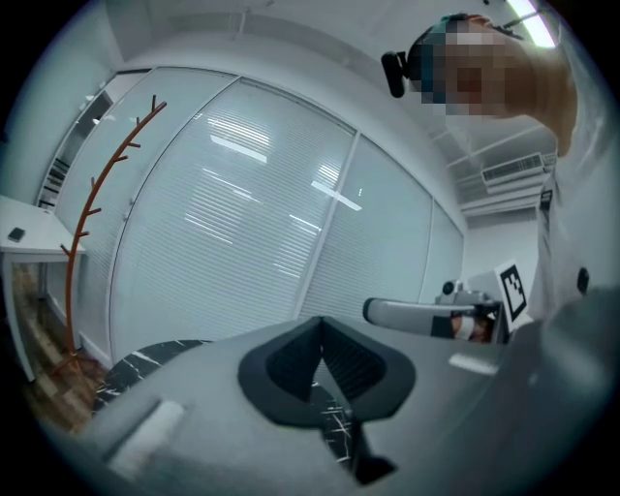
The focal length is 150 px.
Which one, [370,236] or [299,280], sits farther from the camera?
[370,236]

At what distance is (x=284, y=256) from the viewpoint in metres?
0.818

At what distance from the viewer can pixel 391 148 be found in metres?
1.215

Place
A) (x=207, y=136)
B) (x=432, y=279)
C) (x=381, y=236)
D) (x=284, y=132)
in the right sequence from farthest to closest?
(x=432, y=279) > (x=381, y=236) > (x=284, y=132) > (x=207, y=136)

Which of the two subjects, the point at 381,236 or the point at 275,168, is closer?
the point at 275,168

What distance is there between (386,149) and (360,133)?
0.299 metres

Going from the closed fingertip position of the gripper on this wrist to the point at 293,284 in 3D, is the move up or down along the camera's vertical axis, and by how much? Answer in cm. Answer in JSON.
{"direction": "down", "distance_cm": 16.4}

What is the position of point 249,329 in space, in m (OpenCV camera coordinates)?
(-0.352, 0.462, 0.712)

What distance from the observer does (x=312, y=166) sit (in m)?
0.914

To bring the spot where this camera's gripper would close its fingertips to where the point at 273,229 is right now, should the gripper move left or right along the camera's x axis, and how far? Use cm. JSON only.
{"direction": "left", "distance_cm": 22.9}

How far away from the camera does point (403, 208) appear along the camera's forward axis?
1.209 m

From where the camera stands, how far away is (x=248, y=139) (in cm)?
76.9

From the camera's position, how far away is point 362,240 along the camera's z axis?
3.345ft

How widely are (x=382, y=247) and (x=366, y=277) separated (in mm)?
274

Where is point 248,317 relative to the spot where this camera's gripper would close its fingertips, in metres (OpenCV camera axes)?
(-0.362, 0.335, 0.611)

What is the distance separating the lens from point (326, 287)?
35.74 inches

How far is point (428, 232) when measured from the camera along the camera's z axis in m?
1.353

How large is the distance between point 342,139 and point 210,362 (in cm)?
138.3

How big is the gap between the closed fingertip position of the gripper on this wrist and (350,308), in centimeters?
96.7

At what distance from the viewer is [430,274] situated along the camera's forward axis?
1.334 m

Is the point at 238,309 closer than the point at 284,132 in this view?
Yes

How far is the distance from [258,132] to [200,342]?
128.6cm

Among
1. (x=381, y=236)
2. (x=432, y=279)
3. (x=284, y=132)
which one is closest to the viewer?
(x=284, y=132)

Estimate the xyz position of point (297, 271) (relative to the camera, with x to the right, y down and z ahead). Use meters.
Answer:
(-0.087, 0.145, 0.841)

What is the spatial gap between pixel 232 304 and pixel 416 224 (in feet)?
5.428

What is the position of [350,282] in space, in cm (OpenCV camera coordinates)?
(25.6, 24.4, 97.0)

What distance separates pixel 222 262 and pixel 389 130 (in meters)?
1.976
